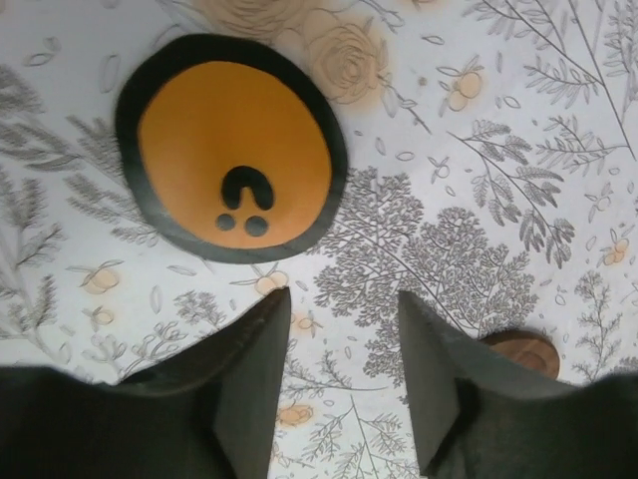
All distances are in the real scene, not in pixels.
Q1. Based on this photo, what's the distance between point (321, 448) and point (265, 368)?
A1. Approx. 18.8 cm.

Q2. Find the depth of point (125, 221).
A2. Approx. 16.9 cm.

Q3. Give me the depth of point (521, 273).
A3. Approx. 22.4 cm.

Q4. quick check: point (557, 335) or point (158, 455) closer to cam?
A4. Point (158, 455).

Q5. Which is nearer to us in this shot, point (265, 368) or point (321, 448)?
A5. Point (265, 368).

